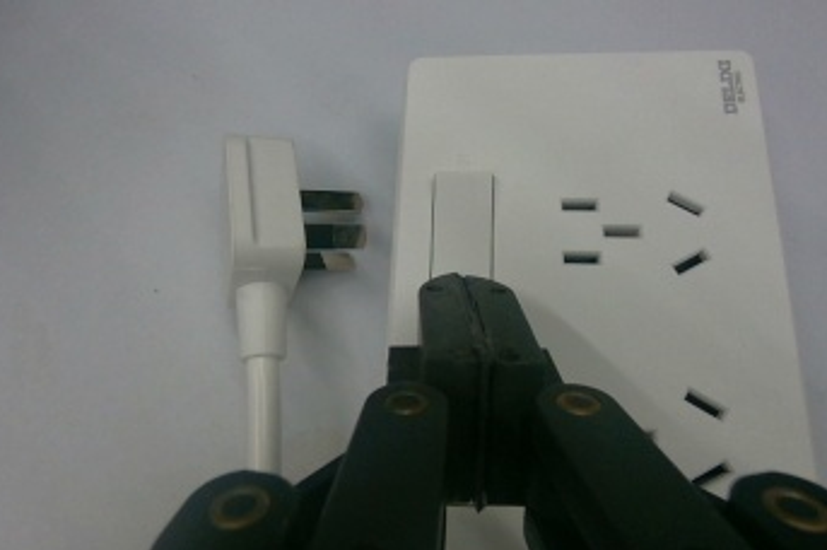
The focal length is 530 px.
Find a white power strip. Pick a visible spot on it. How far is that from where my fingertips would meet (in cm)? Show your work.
Where the fingertips would meet: at (457, 319), depth: about 11.2 cm
White power strip: at (630, 158), depth: about 11.9 cm
Forward = object depth - fingertip depth = 11.9 - 11.2 = 0.7 cm
Right of the fingertips: about 4.0 cm
Down from the fingertips: about -3.6 cm
Total distance = sqrt(forward^2 + right^2 + down^2) = sqrt(0.7^2 + 4.0^2 + (-3.6)^2) = 5.4 cm
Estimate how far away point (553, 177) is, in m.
0.12
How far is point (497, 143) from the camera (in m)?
0.12
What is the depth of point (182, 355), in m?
0.14
